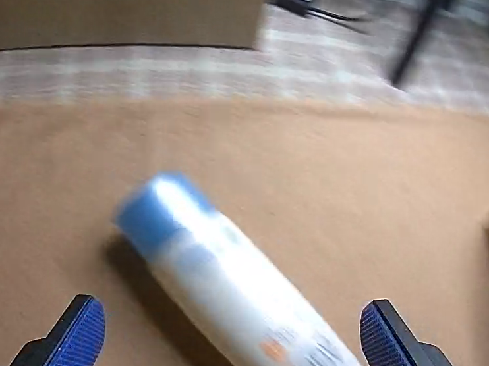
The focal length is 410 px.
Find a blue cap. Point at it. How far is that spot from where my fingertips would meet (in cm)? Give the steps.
Where the fingertips would meet: pixel (231, 297), depth ~ 13.1 cm
Blue cap: pixel (164, 214), depth ~ 17.9 cm
Forward = object depth - fingertip depth = 17.9 - 13.1 = 4.8 cm
Right of the fingertips ~ -3.0 cm
Down from the fingertips ~ -2.5 cm
Total distance = sqrt(forward**2 + right**2 + down**2) = sqrt(4.8**2 + (-3.0)**2 + (-2.5)**2) = 6.2 cm
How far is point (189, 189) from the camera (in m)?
0.191
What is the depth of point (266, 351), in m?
0.163
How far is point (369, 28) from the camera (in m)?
0.325
